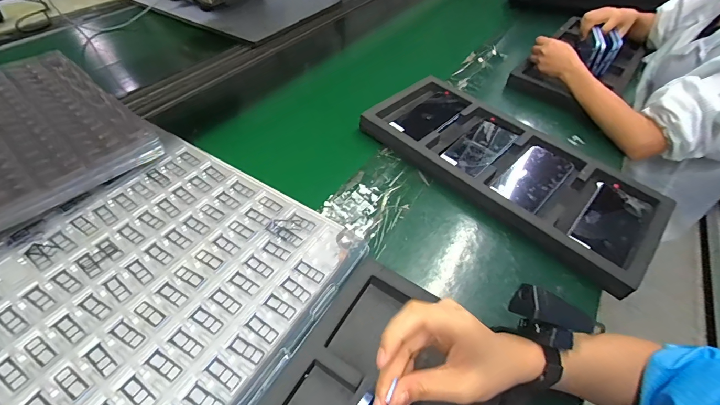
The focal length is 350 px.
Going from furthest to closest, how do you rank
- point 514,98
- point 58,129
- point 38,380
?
1. point 514,98
2. point 58,129
3. point 38,380

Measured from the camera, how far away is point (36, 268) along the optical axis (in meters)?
0.406

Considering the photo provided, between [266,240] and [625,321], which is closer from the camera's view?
[266,240]

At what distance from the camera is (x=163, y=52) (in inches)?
41.83

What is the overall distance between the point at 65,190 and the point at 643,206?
2.755 feet

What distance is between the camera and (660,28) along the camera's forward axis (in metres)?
0.919

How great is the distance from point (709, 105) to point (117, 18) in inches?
55.72

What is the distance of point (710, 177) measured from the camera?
741mm

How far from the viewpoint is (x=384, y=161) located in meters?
0.600

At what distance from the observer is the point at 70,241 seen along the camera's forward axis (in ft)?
1.428

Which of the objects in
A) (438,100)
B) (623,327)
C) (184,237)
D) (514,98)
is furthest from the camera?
(623,327)

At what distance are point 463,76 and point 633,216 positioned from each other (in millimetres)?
476

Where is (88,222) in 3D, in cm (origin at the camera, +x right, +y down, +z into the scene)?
(-35.3, 2.6, 45.1)

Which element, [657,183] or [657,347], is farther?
[657,183]

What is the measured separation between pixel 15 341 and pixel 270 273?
0.258 m

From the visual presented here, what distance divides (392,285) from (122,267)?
32.3cm

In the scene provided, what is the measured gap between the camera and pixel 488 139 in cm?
64.2

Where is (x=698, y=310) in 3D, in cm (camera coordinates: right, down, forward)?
(123.3, 39.5, 126.3)

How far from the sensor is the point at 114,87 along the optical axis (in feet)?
3.482

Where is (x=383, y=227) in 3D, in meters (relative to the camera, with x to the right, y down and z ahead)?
(0.035, 0.037, 0.511)

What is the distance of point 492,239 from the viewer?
0.513m

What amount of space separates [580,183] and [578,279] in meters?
0.196

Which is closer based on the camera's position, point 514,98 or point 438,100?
point 438,100
